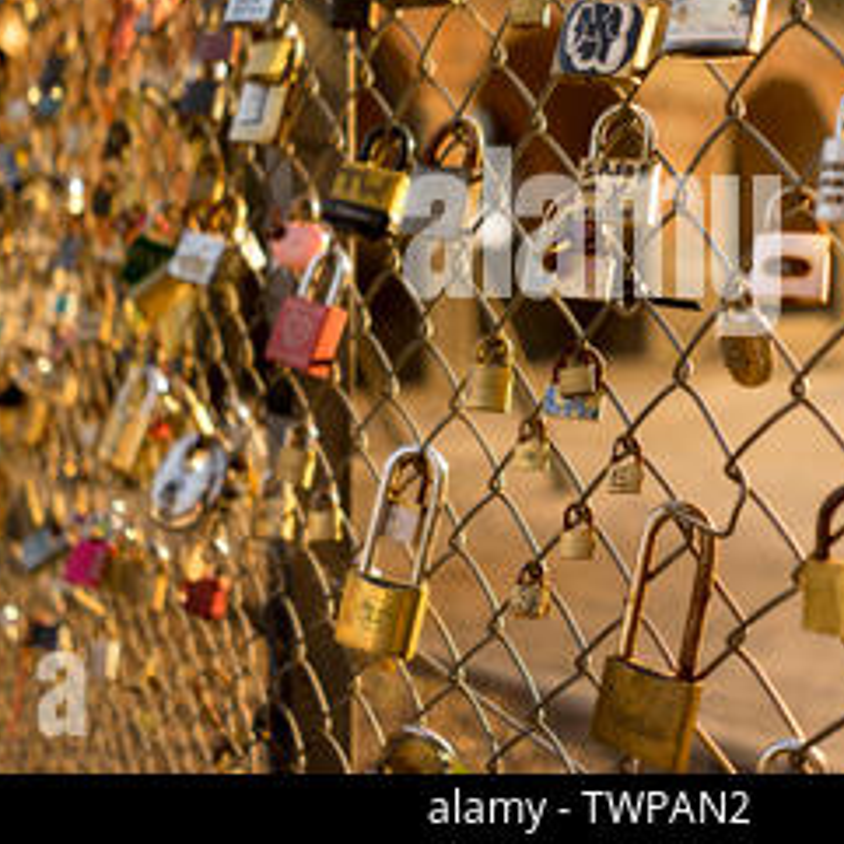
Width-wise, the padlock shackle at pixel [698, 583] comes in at 1.2 in.
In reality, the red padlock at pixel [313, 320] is 1.3 in wide.
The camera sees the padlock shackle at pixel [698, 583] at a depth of 25.0 in.
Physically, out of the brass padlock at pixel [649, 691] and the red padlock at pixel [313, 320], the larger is the brass padlock.
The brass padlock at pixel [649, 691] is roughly 1.3 in across.
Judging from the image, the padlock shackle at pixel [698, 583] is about 2.7 in long.
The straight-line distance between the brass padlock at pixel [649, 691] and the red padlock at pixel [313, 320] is 10.6 in.
